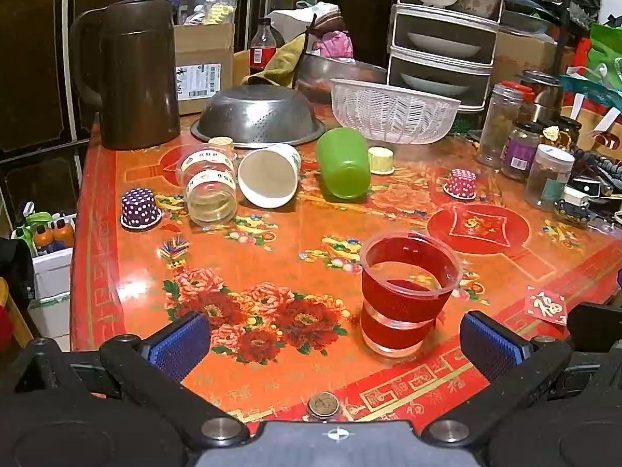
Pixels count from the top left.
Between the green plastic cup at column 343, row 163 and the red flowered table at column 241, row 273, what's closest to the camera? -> The red flowered table.
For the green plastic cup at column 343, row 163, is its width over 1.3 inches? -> Yes.
